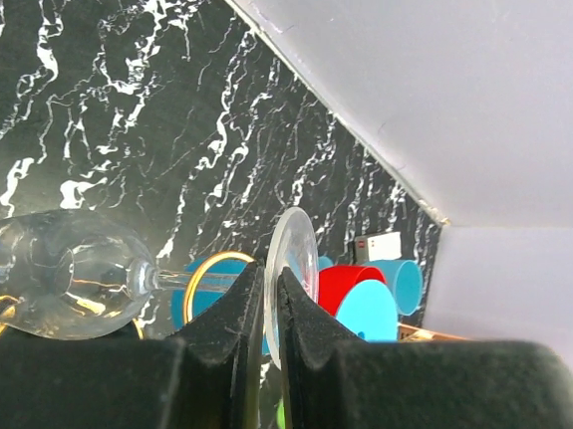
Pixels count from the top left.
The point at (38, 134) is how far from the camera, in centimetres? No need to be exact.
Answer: 38 centimetres
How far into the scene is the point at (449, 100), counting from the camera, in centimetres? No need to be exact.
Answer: 67 centimetres
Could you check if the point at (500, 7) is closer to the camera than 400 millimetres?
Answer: No
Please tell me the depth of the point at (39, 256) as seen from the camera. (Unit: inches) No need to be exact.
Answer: 8 inches
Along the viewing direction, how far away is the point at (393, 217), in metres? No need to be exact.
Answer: 0.87 metres
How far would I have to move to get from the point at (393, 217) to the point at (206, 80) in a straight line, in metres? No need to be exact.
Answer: 0.52 metres
